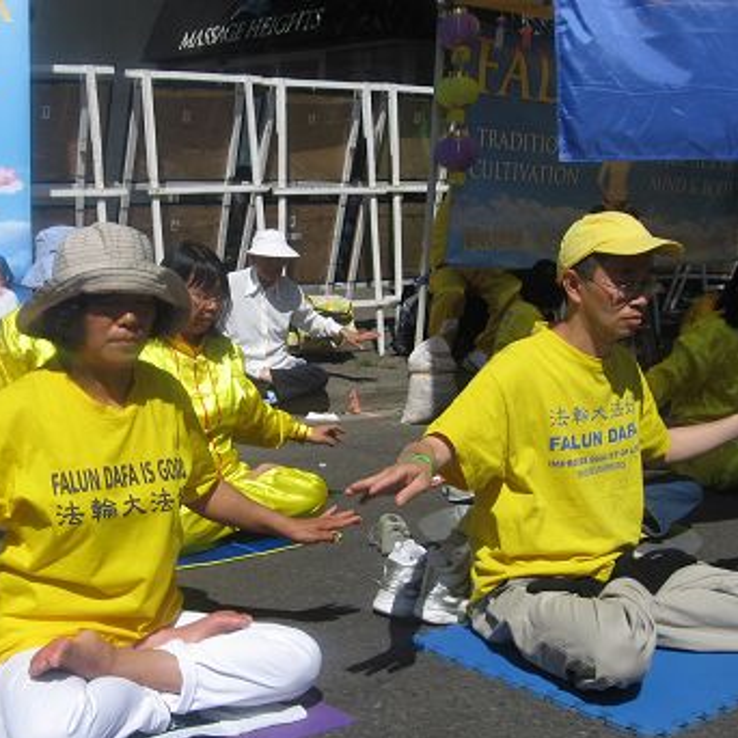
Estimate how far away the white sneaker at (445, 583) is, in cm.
424.2
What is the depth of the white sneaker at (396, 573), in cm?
435.2
